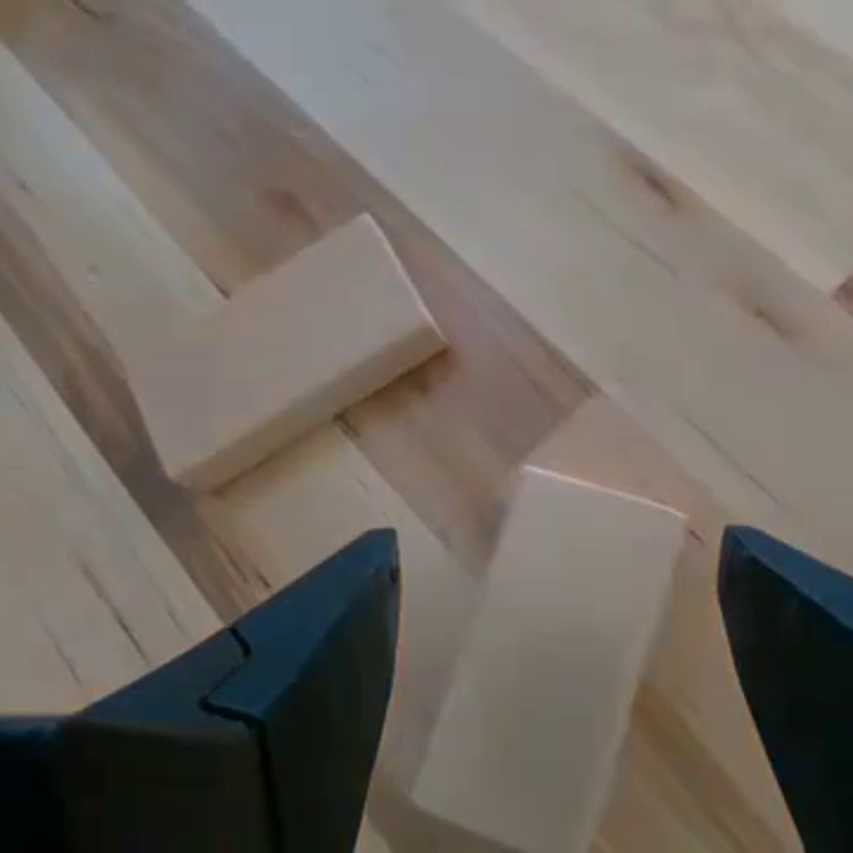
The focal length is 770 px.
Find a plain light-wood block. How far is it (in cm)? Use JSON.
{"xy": [515, 778], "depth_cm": 13.8}
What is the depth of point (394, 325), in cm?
15.4
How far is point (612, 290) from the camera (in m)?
0.159
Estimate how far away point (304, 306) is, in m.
0.158
